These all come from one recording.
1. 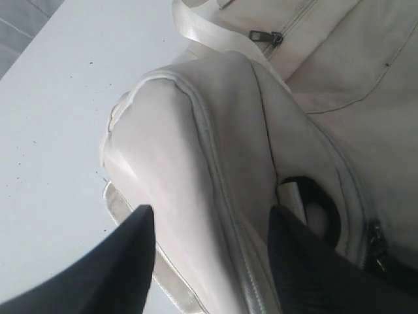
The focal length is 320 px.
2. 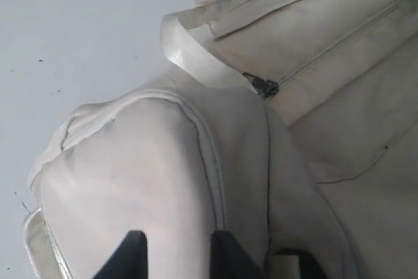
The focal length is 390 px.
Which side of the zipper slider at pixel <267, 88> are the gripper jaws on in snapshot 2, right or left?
left

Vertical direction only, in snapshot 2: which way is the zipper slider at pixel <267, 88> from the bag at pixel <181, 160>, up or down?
up

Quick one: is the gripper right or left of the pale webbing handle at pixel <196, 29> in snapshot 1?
right

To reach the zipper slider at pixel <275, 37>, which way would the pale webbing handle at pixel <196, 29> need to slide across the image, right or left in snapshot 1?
right

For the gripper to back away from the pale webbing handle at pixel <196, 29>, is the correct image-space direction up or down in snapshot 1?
down

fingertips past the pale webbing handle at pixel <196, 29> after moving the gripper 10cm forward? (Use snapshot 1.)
nope

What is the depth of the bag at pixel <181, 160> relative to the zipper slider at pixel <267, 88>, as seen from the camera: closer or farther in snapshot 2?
closer

